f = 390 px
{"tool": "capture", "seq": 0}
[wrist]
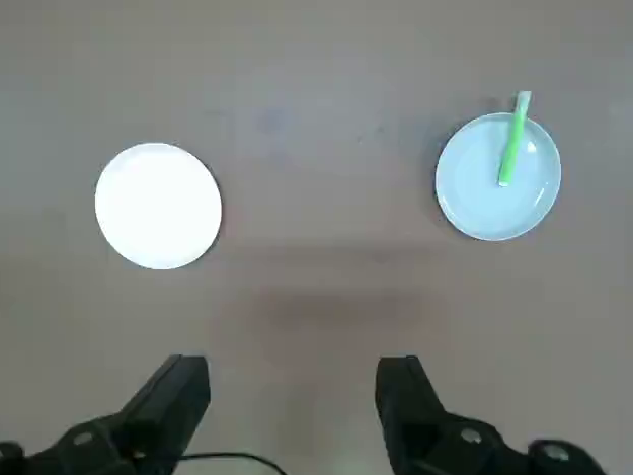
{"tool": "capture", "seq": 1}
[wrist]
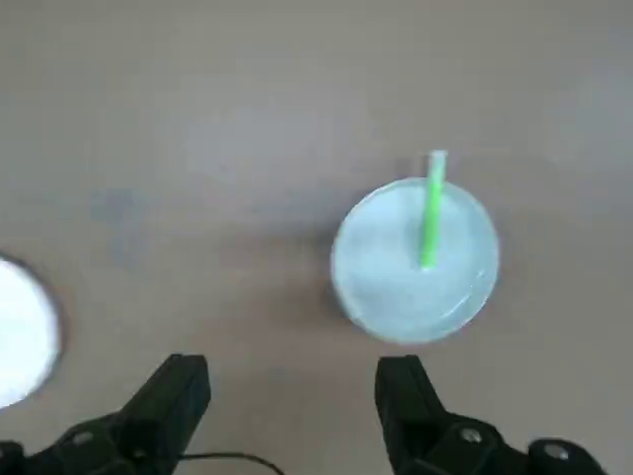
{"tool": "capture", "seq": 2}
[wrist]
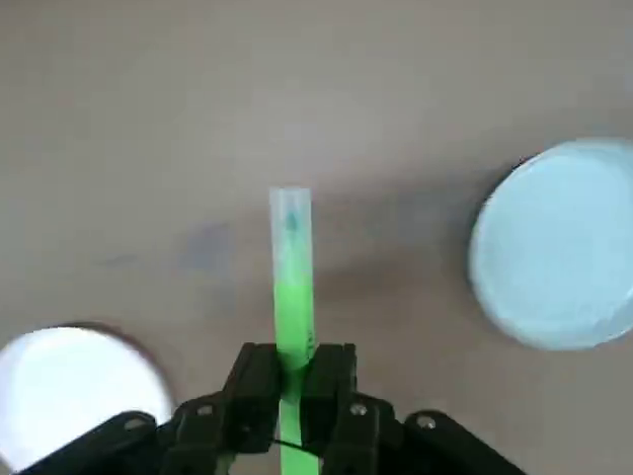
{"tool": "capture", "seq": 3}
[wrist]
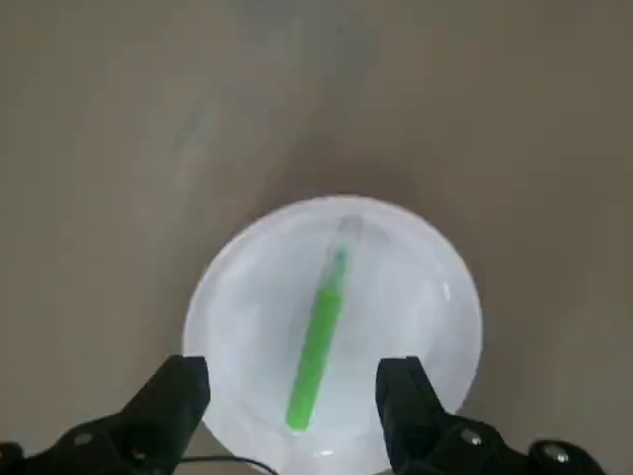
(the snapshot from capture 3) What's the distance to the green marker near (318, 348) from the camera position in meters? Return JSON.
{"value_m": 0.248}
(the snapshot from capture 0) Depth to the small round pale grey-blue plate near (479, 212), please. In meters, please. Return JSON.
{"value_m": 0.584}
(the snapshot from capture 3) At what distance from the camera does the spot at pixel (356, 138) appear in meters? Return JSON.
{"value_m": 0.235}
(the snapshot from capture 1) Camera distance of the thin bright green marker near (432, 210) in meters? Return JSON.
{"value_m": 0.426}
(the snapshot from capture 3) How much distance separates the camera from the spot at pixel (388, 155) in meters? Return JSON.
{"value_m": 0.238}
